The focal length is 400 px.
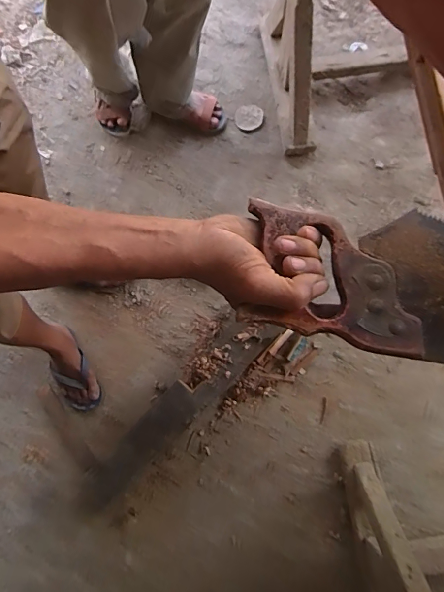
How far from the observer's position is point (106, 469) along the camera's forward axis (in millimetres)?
982

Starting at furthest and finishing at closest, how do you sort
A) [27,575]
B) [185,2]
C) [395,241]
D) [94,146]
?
1. [94,146]
2. [27,575]
3. [185,2]
4. [395,241]

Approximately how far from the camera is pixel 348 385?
1.091m

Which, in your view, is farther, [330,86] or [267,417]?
[330,86]

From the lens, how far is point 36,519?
1028 millimetres

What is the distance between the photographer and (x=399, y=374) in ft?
3.574

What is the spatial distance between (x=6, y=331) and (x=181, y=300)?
19.14 inches

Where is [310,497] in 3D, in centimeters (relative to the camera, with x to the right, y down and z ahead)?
(23.2, 52.7, 103.2)

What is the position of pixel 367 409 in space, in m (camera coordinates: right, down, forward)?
(0.396, 0.306, 1.072)

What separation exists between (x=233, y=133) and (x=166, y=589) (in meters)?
1.274

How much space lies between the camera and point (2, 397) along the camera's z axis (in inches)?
42.15

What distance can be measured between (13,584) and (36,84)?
1438 millimetres

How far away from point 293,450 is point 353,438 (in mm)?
162

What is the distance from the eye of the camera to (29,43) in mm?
1314

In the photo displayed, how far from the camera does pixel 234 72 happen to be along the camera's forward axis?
1.265 metres

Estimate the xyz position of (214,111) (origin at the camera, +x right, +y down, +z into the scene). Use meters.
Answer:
(-0.024, -0.572, 1.226)

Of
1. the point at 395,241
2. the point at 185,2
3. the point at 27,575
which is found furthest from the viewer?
the point at 27,575

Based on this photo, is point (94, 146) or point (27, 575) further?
point (94, 146)

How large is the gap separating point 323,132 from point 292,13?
0.345m

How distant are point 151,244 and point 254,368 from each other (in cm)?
81.3

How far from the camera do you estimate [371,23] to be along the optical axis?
1288mm

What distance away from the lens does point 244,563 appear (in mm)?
1057

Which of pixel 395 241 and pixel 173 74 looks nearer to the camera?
pixel 395 241
